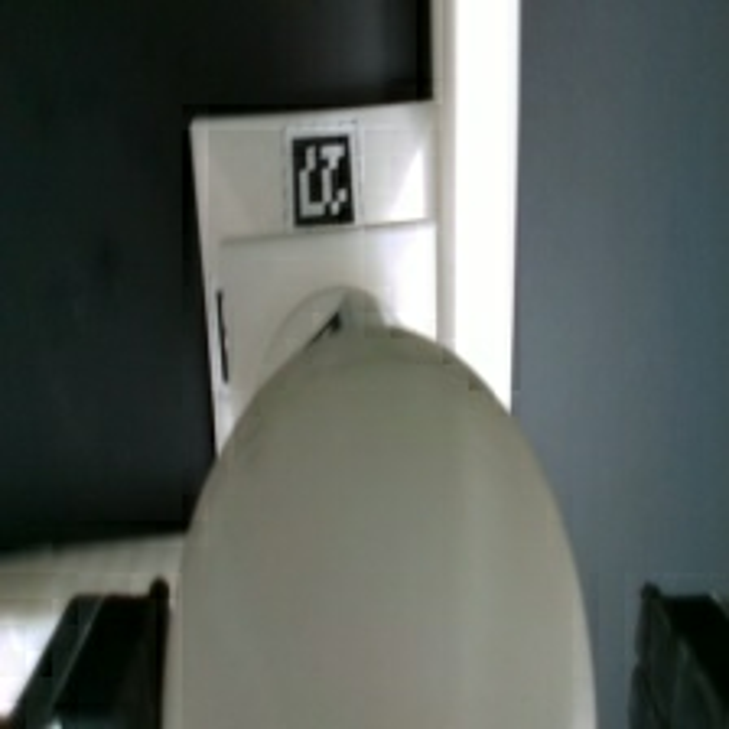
Of the two, the point at column 330, row 372 and the point at column 545, row 82, which one is farther back? Use a full sentence.

Between the point at column 330, row 372 and the point at column 545, row 82, the more distant from the lens is the point at column 545, row 82.

Of the two, the point at column 144, row 193 and the point at column 535, row 447, which one is farther back? Use a full sentence.

Between the point at column 144, row 193 and the point at column 535, row 447, the more distant from the lens is the point at column 535, row 447.

How far is the point at column 141, row 398 from where the picture was taken? Use a full sentence.

From where the picture was taken, the point at column 141, row 398 is about 19.7cm away.

How far is the point at column 522, row 304 from where the picture was taken? Tell me briefly.

The point at column 522, row 304 sits 21.1cm from the camera.

How far does the camera sit from the point at column 662, row 141? Use a full sentence.

The scene depth at the point at column 662, row 141 is 20.7cm.

what is distance between the point at column 535, row 447 and the point at column 522, row 304
Use a full sentence.

The 3D distance between the point at column 535, row 447 and the point at column 522, row 304 comes to 3.7cm.

If you stretched a string from the point at column 144, row 193 straight to the point at column 141, row 398, how long would it be? Use a full sentence.

The segment joining the point at column 144, row 193 and the point at column 141, row 398 has a length of 4.4cm.

